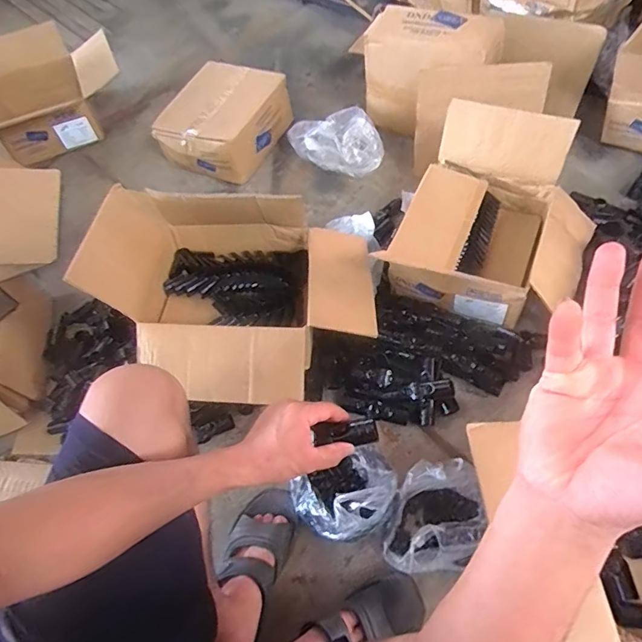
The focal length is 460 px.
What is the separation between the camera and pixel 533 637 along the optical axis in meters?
0.282

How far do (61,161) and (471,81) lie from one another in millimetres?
1388

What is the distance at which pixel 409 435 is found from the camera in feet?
2.868

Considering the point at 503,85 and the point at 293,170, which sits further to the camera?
the point at 293,170

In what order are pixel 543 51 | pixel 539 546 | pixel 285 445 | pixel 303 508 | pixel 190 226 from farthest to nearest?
pixel 543 51 > pixel 190 226 > pixel 303 508 > pixel 285 445 > pixel 539 546

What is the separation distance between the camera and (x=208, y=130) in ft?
4.269

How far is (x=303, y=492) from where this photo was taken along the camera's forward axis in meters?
0.799

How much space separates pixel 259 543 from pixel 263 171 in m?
0.986

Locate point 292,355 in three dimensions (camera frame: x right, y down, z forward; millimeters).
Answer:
(-51, 62, 815)

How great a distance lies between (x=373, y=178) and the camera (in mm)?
1264

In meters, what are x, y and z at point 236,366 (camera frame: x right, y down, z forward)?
(-0.153, 0.082, 0.826)

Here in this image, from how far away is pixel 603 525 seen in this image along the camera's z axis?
0.898 feet

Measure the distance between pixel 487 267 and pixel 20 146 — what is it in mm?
1592

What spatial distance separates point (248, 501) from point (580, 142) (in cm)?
121.9

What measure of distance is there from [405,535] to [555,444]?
22.61 inches

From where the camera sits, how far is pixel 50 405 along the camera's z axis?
103.4 cm

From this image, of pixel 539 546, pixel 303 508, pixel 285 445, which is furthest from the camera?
pixel 303 508

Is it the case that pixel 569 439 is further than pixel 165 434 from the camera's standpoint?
No

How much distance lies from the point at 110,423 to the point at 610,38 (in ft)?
5.510

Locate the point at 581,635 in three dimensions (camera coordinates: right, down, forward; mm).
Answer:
(340, 410, 597)

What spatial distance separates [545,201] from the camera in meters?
1.032

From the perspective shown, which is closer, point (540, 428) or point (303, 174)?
point (540, 428)

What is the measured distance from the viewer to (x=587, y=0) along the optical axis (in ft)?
3.619
